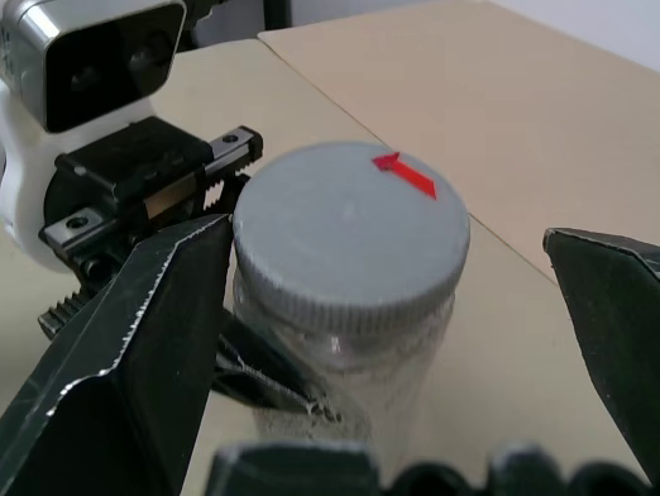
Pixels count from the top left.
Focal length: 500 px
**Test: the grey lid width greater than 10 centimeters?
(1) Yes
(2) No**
2

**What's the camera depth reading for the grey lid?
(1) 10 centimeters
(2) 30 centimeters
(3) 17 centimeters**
1

